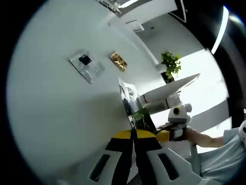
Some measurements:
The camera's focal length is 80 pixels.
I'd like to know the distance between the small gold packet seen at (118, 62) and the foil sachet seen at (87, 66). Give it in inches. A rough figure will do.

5 inches

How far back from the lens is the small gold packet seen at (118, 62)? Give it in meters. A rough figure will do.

0.23 meters

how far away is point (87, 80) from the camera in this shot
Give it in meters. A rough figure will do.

0.12 meters

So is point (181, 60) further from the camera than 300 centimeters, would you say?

No

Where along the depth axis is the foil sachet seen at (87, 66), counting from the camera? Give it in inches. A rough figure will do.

5 inches

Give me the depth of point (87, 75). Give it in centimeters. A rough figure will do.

13 centimeters

